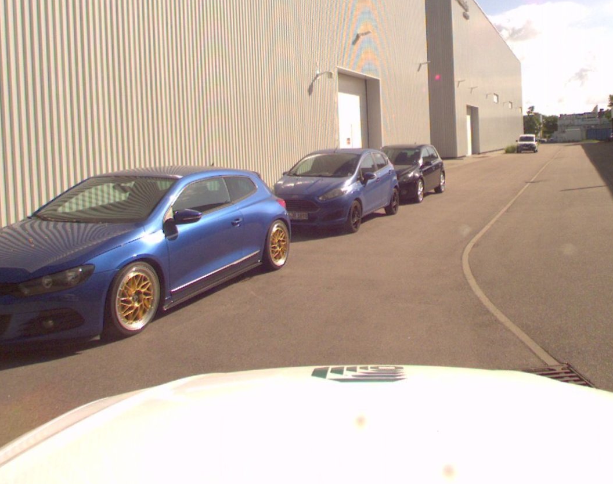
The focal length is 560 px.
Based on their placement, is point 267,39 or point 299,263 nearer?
point 299,263

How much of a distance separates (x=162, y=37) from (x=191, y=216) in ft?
26.8

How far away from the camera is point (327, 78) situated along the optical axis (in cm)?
1906

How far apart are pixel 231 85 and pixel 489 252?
9.13 metres

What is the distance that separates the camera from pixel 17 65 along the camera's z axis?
30.3 feet

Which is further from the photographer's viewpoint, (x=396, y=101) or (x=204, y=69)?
(x=396, y=101)

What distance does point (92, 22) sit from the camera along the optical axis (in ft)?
34.4

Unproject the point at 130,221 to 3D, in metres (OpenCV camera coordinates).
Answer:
(-1.56, -0.20, 5.23)

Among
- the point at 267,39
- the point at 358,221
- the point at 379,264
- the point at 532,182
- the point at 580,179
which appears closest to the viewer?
the point at 379,264

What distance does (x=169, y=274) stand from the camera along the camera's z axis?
5.59 metres

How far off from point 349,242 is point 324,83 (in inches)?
475

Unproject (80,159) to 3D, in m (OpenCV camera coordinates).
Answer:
(-4.10, -1.53, 10.55)

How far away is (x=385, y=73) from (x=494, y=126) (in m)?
38.6

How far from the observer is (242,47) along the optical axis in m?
15.0

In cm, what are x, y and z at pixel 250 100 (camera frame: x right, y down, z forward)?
(-154, -391, 1544)

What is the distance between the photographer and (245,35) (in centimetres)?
1507

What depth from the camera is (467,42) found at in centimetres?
4563

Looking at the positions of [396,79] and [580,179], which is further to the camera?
[396,79]

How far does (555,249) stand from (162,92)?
875 centimetres

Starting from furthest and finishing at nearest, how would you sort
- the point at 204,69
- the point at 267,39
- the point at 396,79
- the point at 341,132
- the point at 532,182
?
the point at 396,79 > the point at 341,132 > the point at 532,182 > the point at 267,39 > the point at 204,69

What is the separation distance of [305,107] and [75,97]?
30.6 feet

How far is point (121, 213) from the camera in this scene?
561cm

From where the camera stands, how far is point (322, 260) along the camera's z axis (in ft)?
25.7
